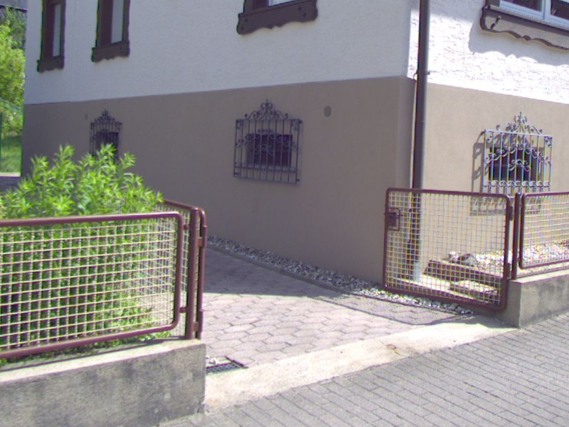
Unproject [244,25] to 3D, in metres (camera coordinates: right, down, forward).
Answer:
(-0.47, -2.16, 8.02)

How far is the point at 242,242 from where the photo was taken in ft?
26.8

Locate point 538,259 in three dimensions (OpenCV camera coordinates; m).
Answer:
(2.43, 0.41, 6.53)

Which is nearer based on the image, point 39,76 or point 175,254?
point 175,254

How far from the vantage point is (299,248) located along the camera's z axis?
735cm

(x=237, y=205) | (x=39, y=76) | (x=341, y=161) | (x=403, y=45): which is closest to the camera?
(x=403, y=45)

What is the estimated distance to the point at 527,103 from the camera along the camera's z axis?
23.8 feet

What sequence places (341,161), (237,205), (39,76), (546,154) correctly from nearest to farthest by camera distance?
(341,161) → (546,154) → (237,205) → (39,76)

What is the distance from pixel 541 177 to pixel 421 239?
2215mm

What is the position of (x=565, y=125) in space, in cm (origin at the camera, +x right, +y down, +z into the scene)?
(322, -96, 772)

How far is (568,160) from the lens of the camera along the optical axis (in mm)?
7842

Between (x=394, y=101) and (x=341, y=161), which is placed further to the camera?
(x=341, y=161)

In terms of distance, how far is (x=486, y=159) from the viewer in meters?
6.88

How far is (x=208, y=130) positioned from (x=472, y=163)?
140 inches

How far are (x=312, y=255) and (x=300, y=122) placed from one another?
4.46 feet

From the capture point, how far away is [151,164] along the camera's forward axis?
1012cm

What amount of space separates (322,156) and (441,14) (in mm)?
1789

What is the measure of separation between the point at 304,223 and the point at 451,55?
7.37 feet

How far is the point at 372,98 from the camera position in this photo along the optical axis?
6425 millimetres

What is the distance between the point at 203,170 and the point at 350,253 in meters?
2.92

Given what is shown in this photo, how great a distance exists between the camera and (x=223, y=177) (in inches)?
336

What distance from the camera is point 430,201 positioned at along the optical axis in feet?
20.1
